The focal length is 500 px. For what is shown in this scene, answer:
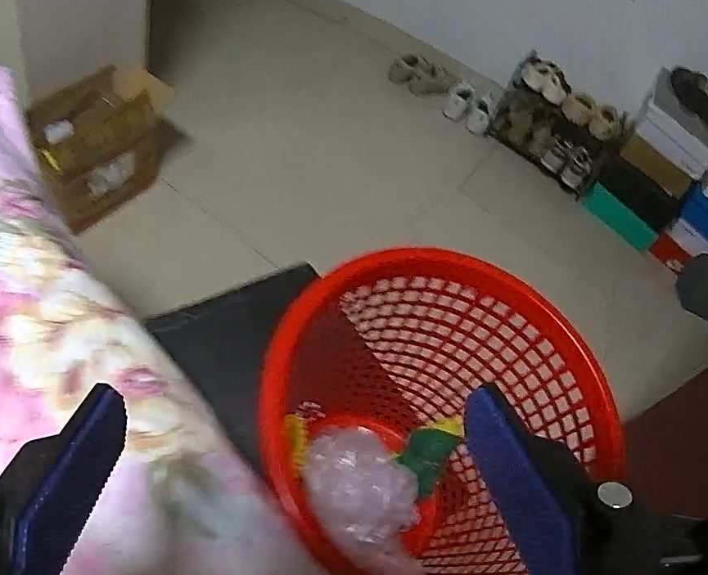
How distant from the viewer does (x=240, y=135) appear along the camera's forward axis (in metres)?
1.305

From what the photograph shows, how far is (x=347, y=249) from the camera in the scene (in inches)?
46.11

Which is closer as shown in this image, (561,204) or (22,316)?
(22,316)

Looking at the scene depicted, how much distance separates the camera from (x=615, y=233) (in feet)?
5.101

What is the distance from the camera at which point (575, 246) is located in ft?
4.710

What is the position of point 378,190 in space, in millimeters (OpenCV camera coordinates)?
(67, -256, 1320)

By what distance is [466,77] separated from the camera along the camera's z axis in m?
1.762

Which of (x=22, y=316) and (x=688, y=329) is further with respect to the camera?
(x=688, y=329)

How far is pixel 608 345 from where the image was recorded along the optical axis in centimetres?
124.3

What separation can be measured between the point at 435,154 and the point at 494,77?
543 millimetres

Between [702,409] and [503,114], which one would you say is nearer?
[702,409]

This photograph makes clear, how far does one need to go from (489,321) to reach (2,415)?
10.87 inches

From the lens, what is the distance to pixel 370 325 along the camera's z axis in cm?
32.5

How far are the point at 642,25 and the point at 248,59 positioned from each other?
1.348 metres

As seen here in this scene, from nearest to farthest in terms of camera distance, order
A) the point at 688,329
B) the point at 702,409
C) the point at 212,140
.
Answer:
the point at 702,409 < the point at 212,140 < the point at 688,329

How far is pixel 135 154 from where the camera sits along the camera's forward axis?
0.990 meters

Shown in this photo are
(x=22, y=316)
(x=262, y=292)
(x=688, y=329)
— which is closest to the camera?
(x=22, y=316)

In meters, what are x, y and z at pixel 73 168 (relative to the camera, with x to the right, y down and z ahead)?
(-0.541, -0.230, 0.851)

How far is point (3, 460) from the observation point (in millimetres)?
145

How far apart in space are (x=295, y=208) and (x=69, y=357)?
1046 millimetres

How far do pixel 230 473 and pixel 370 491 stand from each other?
0.132 metres

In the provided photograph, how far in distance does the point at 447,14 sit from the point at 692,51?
915 mm

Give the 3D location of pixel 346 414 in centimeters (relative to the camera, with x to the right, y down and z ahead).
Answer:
(-0.5, 10.3, 40.1)
